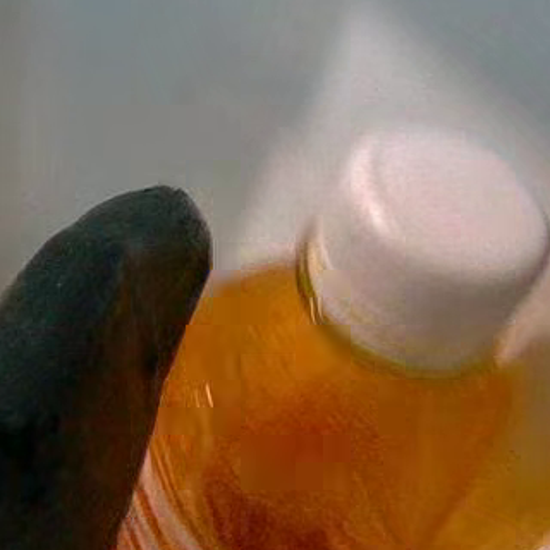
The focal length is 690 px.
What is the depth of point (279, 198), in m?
0.144
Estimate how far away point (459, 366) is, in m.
0.090
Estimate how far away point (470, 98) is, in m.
0.111
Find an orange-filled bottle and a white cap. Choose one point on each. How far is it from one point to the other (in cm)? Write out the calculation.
Orange-filled bottle: pixel (317, 495), depth ≈ 8.6 cm
White cap: pixel (428, 246), depth ≈ 8.1 cm
Difference in the image plane ≈ 3.5 cm
Depth difference = 8.6 - 8.1 = 0.5 cm
Distance = sqrt(difference in the image plane^2 + depth difference^2) = sqrt(3.5^2 + 0.5^2) = 3.5 cm
